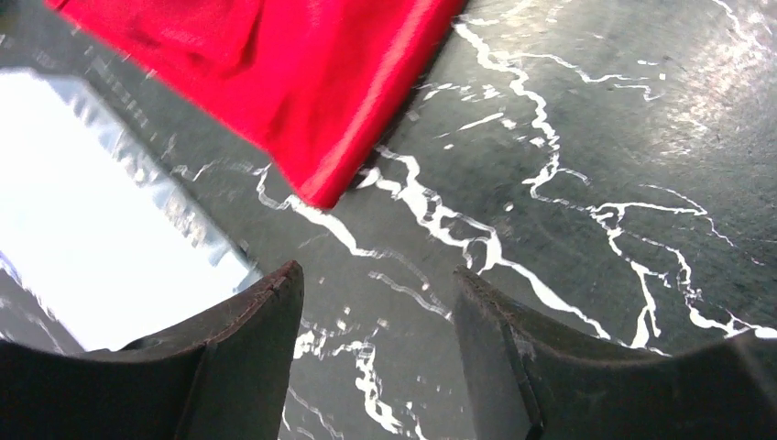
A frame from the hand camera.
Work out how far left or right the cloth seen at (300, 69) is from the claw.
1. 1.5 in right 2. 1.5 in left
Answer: 2. 1.5 in left
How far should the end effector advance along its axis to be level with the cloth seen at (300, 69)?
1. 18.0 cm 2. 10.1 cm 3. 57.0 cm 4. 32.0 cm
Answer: 2. 10.1 cm
